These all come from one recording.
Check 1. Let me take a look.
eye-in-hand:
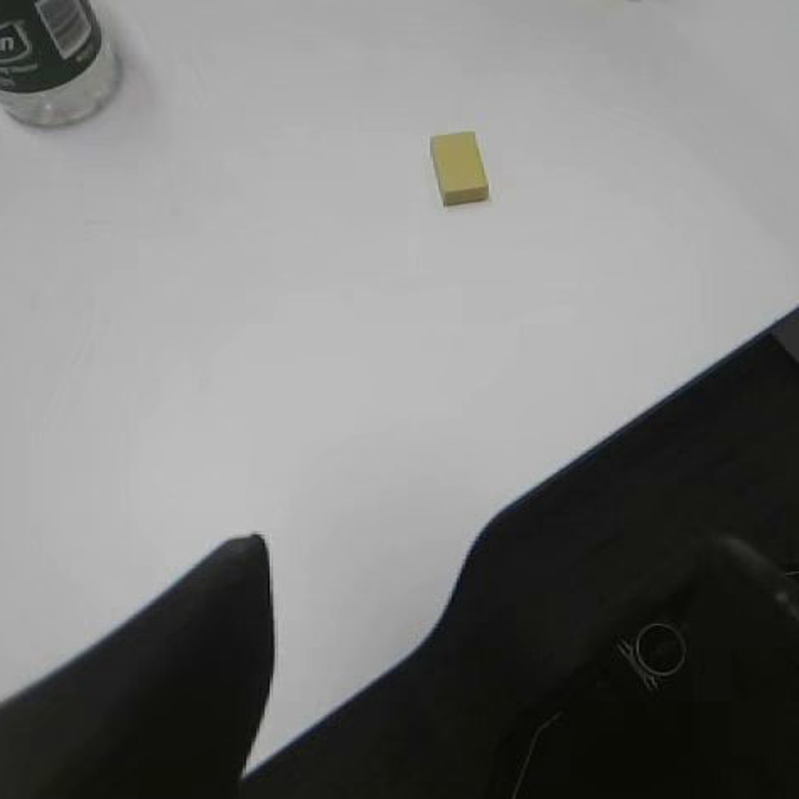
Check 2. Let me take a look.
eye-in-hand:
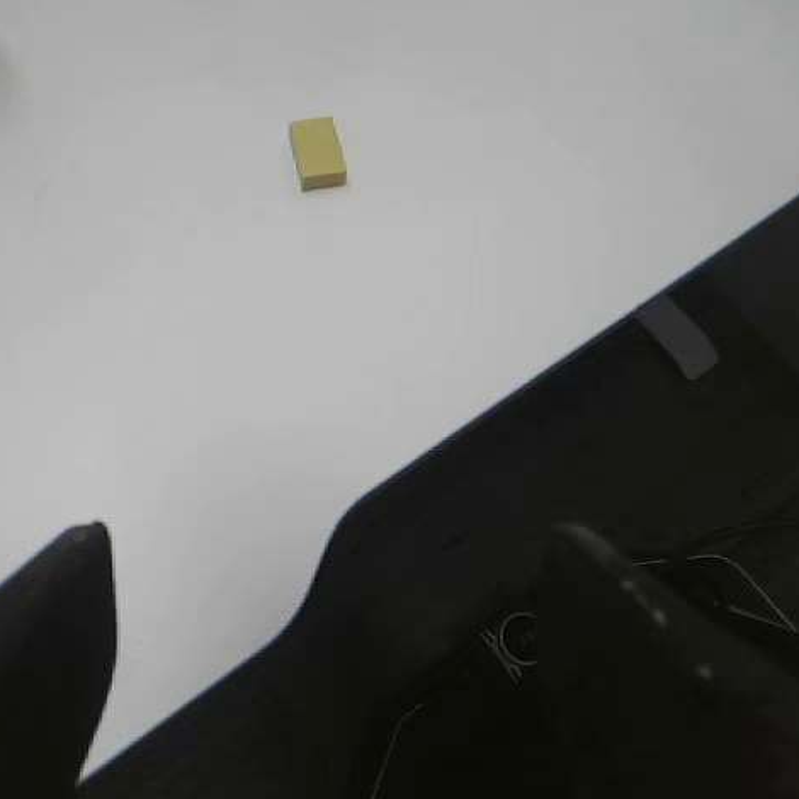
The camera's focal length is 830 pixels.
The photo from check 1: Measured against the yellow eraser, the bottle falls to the left in the image.
